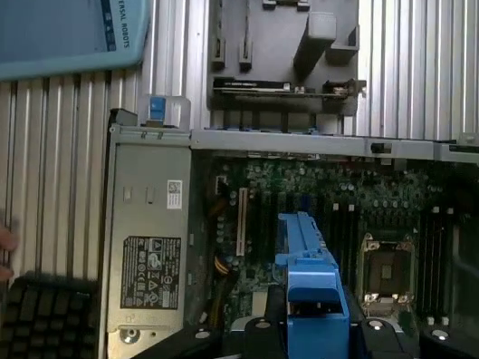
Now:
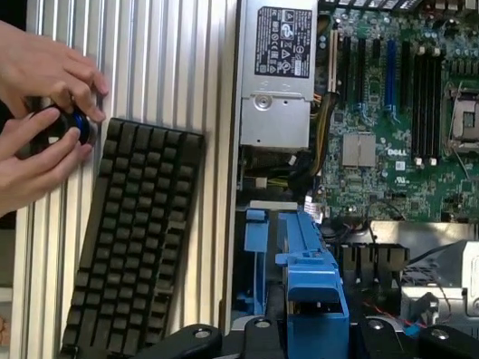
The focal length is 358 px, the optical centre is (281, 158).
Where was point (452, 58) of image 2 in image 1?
[371, 208]
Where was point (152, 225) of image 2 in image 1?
out of view
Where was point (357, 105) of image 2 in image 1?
[268, 264]
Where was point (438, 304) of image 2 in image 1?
out of view
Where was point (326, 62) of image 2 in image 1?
[236, 220]
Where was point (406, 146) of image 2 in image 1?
hidden
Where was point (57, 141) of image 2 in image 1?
out of view
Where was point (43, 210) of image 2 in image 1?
out of view
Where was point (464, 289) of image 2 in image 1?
out of view
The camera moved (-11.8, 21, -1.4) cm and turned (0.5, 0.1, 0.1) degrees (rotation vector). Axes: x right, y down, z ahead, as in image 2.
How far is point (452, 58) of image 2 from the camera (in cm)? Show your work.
Same point in image 1: (371, 208)
Lens distortion: small
With the camera's turn undone = (371, 208) rotated by (-0.5, -0.1, -0.1) degrees = (371, 211)
Parallax in y = 211 - 58 = 153 px
Pixels from centre = 211 - 158 = 53 px
Depth = (focal length × move down - pixels from centre × move ahead) / parallax = (358 × 21 - 53 × (-1.4)) / 153 = (7518 - (-74.2)) / 153 = 7592.2 / 153 = 49.6 cm
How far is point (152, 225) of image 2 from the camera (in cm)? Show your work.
Same point in image 1: out of view, so can't triangulate
Depth by eye ≈ 44.2 cm
